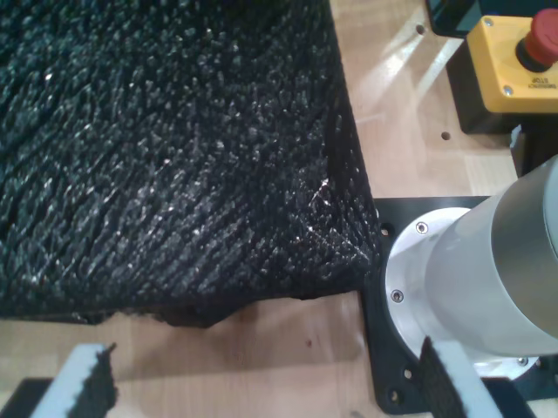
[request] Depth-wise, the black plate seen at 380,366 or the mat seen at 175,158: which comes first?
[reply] the mat
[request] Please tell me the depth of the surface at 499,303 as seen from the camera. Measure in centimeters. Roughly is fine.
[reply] 26 centimeters
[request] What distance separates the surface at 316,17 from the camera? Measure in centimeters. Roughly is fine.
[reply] 32 centimeters
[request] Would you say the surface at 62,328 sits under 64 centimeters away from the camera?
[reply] yes
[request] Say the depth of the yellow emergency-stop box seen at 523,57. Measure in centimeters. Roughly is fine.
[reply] 37 centimeters
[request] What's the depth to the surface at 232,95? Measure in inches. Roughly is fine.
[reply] 12 inches
